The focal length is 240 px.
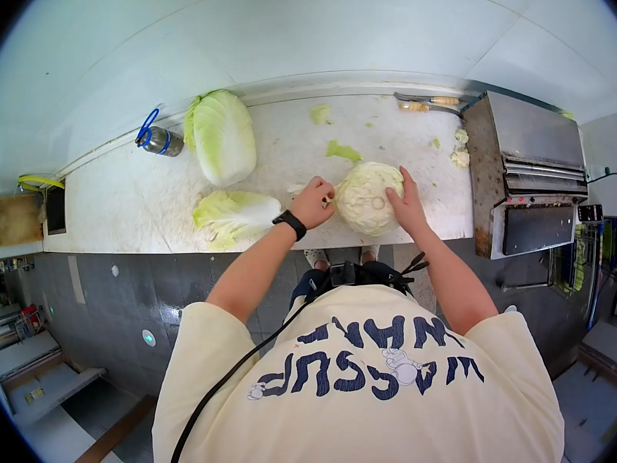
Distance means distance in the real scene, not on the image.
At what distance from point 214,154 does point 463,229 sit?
0.700 m

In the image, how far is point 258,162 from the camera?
24.49 inches

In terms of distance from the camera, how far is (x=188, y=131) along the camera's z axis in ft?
1.724

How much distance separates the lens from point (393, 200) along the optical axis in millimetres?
486

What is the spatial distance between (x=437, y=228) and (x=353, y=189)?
284 millimetres

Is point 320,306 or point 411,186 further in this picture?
point 411,186

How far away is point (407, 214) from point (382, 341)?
0.291m

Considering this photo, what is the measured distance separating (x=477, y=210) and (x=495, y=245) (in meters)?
0.117

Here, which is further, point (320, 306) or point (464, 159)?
point (464, 159)

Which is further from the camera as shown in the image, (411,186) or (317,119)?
(317,119)

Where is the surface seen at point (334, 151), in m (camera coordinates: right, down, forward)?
(0.068, -0.210, 0.598)

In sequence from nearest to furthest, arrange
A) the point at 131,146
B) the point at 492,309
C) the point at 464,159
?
the point at 492,309 → the point at 464,159 → the point at 131,146

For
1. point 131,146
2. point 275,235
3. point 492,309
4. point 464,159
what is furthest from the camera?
point 131,146

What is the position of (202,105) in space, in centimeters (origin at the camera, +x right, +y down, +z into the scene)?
(-27.5, -31.6, 50.0)

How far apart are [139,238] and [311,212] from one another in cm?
66.3

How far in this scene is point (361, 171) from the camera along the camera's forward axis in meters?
0.529

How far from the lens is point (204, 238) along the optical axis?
2.227 ft

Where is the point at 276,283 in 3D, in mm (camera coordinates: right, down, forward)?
(-211, 340, 1535)

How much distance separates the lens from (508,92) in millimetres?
434

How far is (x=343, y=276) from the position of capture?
19.16 inches

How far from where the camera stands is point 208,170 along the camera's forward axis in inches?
20.57

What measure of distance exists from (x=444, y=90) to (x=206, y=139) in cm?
65.7

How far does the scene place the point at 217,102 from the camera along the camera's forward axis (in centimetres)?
49.4
